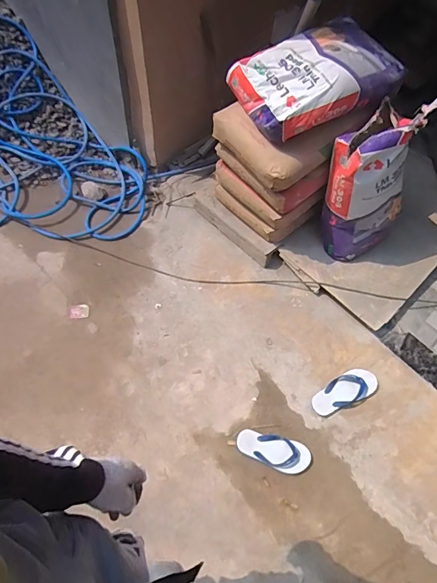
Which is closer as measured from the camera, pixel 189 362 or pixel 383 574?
pixel 383 574

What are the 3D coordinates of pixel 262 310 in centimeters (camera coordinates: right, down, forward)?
(18.9, 7.9, 172.4)

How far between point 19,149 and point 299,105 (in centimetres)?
169.4

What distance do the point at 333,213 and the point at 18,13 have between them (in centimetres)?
208.4

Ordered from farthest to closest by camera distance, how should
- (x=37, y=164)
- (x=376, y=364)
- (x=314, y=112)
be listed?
(x=37, y=164)
(x=376, y=364)
(x=314, y=112)

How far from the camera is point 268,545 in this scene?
1336mm

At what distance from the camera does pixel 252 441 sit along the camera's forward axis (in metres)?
1.486

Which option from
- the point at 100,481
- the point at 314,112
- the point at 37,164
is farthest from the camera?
the point at 37,164

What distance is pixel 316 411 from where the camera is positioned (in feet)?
5.022

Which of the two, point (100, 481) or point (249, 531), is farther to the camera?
point (249, 531)

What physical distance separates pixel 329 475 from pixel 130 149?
177.4cm

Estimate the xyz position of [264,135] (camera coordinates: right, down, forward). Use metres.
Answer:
(0.162, -0.544, 1.366)

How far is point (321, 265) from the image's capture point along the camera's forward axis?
68.24 inches

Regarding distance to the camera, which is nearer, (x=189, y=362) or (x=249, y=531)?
(x=249, y=531)

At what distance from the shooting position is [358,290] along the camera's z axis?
1.670 metres

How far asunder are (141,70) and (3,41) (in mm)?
1011

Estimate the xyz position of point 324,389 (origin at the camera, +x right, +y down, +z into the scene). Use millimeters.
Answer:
(404, 371, 1552)

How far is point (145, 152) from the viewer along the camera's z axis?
2128 millimetres

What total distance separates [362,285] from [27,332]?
1398 millimetres

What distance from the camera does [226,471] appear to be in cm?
144.4

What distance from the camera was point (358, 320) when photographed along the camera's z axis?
5.430 ft

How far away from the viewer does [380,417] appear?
150.7 cm

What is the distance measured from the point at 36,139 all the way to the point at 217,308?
149.3 cm
